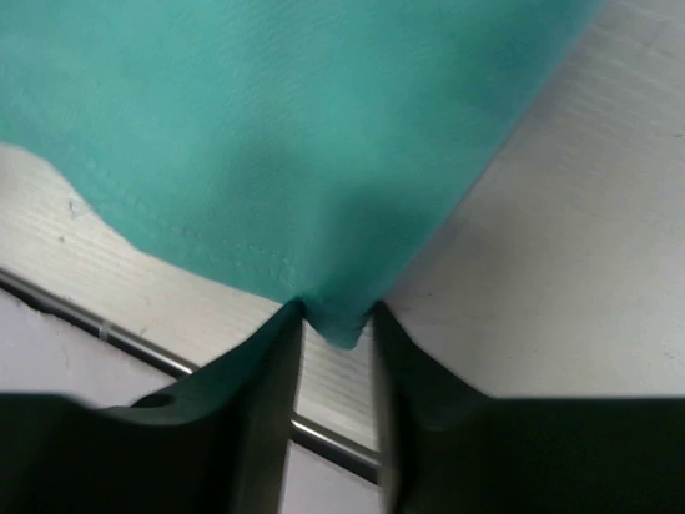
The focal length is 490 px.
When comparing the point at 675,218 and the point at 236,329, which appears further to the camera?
the point at 236,329

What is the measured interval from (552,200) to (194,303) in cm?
12.5

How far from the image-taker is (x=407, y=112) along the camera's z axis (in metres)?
0.10

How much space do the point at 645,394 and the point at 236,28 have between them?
0.14 meters

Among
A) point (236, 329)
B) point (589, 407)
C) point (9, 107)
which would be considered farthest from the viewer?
point (236, 329)

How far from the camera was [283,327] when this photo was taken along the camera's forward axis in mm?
118

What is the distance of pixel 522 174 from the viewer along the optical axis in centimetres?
10.8

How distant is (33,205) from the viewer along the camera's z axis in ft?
0.57

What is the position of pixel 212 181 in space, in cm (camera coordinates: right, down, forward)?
(-3.5, -2.0, 13.3)

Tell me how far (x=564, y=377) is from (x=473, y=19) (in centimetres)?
9.9

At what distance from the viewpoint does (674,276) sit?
109mm

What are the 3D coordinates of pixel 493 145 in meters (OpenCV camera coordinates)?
(0.033, -0.024, 0.105)

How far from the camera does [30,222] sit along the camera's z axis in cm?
18.2

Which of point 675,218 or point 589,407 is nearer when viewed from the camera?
point 589,407

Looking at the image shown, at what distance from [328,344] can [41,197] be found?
11.2cm

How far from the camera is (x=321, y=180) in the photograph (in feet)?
0.40

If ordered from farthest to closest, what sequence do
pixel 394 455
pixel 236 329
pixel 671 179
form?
pixel 236 329
pixel 671 179
pixel 394 455

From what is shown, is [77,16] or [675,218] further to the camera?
[77,16]

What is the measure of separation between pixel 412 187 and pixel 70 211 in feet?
0.40

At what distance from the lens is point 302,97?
11.1 cm

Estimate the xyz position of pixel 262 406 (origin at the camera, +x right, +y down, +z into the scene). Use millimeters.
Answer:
(-14, 26, 87)

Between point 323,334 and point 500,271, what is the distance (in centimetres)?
6.0

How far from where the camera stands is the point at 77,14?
121 mm
